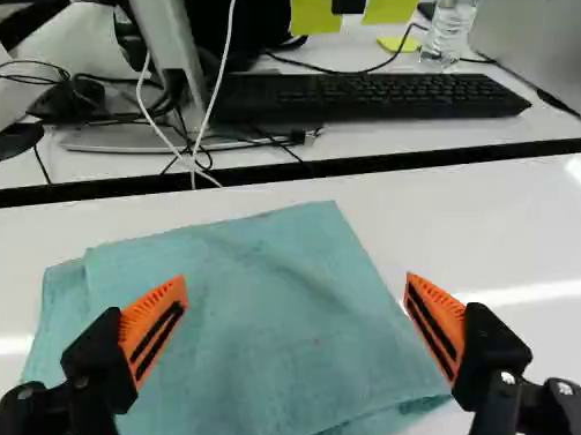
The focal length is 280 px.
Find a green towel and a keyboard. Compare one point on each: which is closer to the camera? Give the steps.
Green towel: at (260, 269), depth ~ 22.2 cm
Keyboard: at (365, 97), depth ~ 37.5 cm
Comparison: 22.2 < 37.5
Answer: green towel
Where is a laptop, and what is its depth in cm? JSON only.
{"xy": [573, 24], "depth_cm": 37.0}
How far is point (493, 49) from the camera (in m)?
0.500
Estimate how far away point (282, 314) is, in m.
0.199
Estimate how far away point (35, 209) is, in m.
0.291
